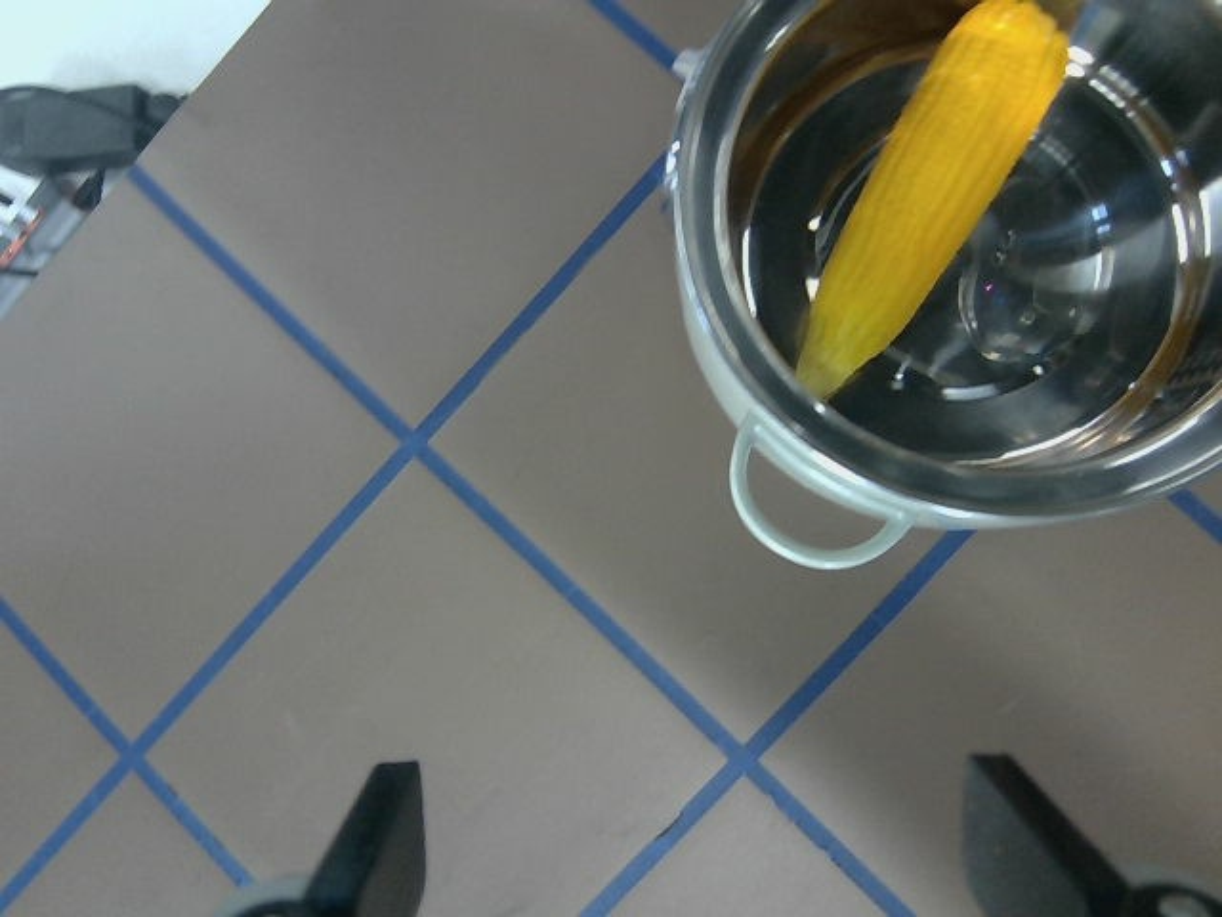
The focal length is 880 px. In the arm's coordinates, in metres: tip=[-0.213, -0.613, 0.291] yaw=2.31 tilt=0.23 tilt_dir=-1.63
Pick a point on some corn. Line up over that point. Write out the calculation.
Corn: at (990, 85)
Going straight down, the gripper lands at: (736, 609)
Error right in the image ~ 0.105 m
Error up in the image ~ 0.214 m
Image right, in the arm's axes = (cos(yaw), sin(yaw)) = (cos(2.31), sin(2.31)) = (-0.674, 0.739)
Image up, in the arm's axes = (-sin(yaw), cos(yaw)) = (-0.739, -0.674)
Move = error right * image right + error up * image up = 0.105 * (-0.674, 0.739) + 0.214 * (-0.739, -0.674) = (-0.229, -0.067) m
Goal = tip + move = (-0.213, -0.613) + (-0.229, -0.067) = (-0.442, -0.680) m
Distance to move = sqrt((-0.229)**2 + (-0.067)**2) = 0.239 m
Lined up to begin with (within 0.02 m)? 0.239 >= 0.02, so no
